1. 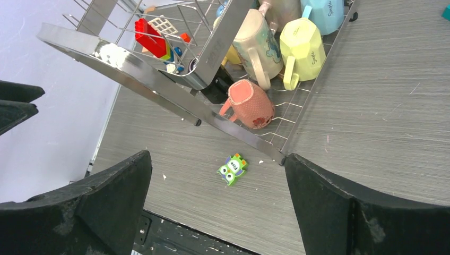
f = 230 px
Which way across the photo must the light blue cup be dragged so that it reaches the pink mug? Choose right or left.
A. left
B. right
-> A
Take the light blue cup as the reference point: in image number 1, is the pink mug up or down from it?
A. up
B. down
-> B
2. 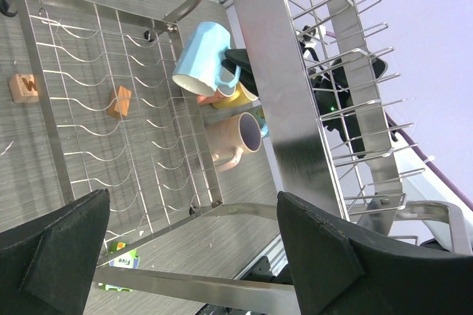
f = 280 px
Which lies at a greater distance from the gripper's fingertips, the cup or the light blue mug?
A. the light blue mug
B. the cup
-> B
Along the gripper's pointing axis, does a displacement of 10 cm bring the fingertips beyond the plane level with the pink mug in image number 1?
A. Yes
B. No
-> B
